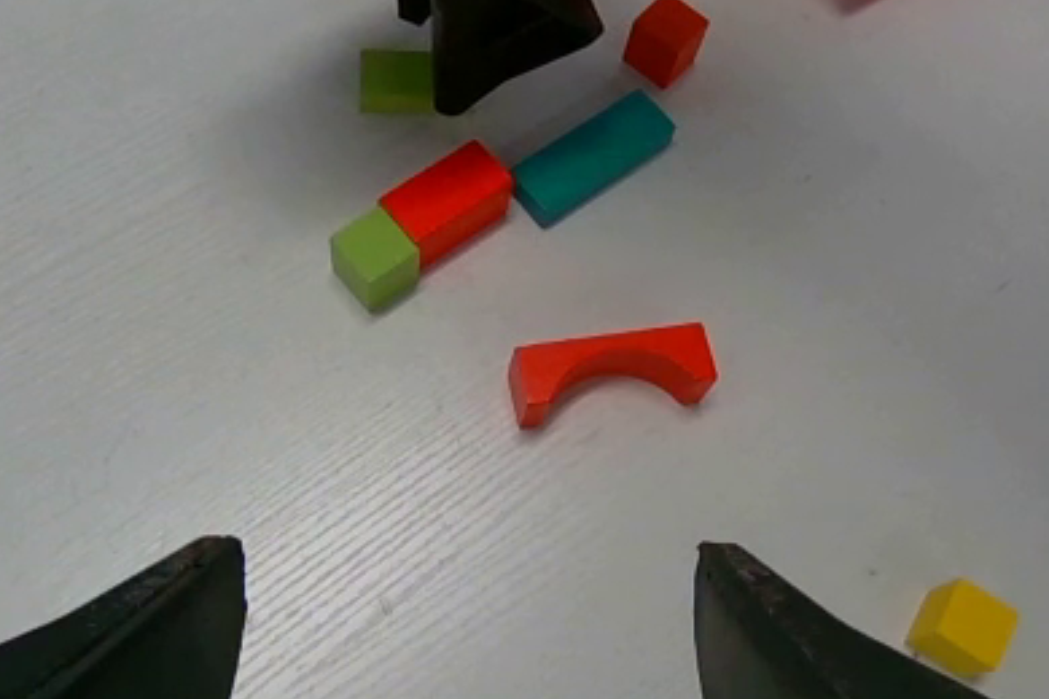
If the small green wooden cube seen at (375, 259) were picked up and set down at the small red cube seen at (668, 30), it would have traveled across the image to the right.
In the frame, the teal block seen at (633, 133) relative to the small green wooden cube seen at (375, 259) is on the right.
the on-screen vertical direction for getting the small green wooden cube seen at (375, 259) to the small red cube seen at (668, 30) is up
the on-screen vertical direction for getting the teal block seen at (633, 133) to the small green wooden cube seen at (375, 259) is down
